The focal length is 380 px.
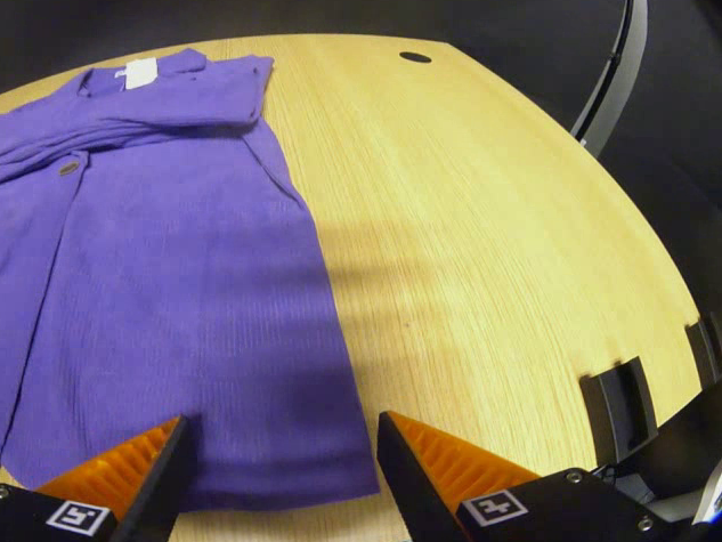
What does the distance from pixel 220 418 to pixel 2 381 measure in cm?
13.7

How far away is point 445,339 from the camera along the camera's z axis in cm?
21.0

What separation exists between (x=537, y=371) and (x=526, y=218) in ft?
0.491

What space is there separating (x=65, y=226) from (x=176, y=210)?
3.32 inches

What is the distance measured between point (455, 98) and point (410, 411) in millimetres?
430

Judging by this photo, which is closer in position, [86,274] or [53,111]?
[86,274]

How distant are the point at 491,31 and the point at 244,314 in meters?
0.788

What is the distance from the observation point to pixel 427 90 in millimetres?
428

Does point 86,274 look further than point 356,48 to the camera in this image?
No

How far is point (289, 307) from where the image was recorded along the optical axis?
0.197 meters

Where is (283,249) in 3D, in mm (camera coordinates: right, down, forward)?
(-47, -15, 220)

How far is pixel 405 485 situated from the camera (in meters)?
0.109

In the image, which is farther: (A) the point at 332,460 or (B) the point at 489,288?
(B) the point at 489,288

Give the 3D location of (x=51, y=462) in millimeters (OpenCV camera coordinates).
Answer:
(-149, 115, 111)

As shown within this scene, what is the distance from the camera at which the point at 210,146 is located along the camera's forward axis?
10.69 inches

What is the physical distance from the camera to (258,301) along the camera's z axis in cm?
19.5

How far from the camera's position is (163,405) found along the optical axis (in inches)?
5.89

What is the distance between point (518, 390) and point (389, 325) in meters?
0.094

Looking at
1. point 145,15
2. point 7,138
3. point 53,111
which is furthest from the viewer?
point 145,15

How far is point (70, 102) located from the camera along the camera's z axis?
304mm

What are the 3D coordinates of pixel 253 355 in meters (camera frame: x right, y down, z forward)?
(-0.054, 0.049, 0.177)

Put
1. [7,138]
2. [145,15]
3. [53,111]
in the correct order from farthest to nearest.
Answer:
[145,15]
[53,111]
[7,138]

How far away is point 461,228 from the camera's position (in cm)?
26.9
